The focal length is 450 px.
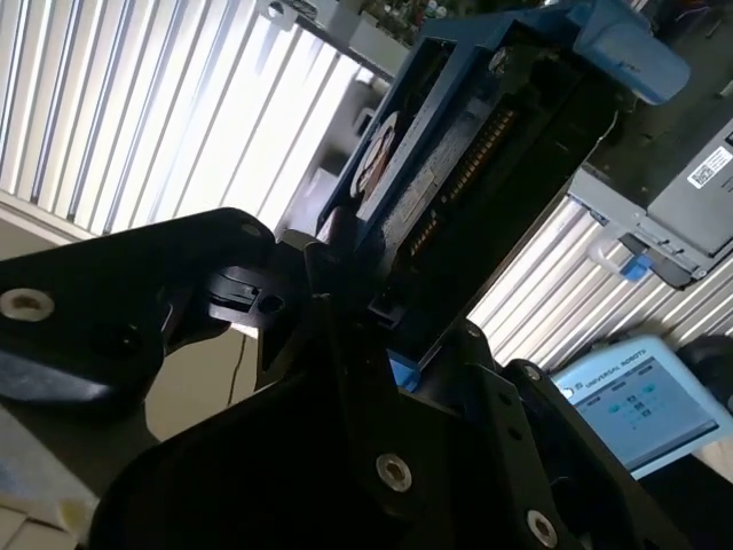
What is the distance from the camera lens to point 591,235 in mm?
492

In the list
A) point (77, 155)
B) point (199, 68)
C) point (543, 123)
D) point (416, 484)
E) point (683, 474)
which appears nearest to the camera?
point (416, 484)

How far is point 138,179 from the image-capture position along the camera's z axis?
1.576 ft

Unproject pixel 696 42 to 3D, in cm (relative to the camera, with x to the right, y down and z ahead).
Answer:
(24.6, -17.2, 33.3)

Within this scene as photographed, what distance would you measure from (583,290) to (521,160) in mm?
487

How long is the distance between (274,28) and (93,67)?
18.1 centimetres

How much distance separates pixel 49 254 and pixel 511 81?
3.64 inches

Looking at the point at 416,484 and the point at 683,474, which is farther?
the point at 683,474

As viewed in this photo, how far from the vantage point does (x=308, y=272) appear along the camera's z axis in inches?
4.27

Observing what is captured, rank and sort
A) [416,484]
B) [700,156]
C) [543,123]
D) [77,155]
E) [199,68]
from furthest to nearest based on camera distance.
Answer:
[77,155] → [199,68] → [700,156] → [543,123] → [416,484]

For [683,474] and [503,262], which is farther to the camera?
[683,474]

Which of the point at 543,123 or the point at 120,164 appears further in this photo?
the point at 120,164

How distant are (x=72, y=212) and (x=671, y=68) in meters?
0.572

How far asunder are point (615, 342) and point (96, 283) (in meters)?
0.590

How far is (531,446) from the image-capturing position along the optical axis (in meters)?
0.084

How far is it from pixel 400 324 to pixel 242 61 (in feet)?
1.291

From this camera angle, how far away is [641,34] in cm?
8.1

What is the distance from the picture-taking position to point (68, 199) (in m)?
0.496

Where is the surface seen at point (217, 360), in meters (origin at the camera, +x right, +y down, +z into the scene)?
(-0.186, 0.108, 0.566)

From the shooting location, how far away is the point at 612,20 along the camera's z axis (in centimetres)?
8.0

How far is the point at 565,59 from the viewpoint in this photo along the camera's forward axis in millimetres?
89

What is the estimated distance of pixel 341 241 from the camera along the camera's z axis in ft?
0.430

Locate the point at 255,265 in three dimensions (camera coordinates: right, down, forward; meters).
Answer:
(-0.025, -0.002, 0.104)
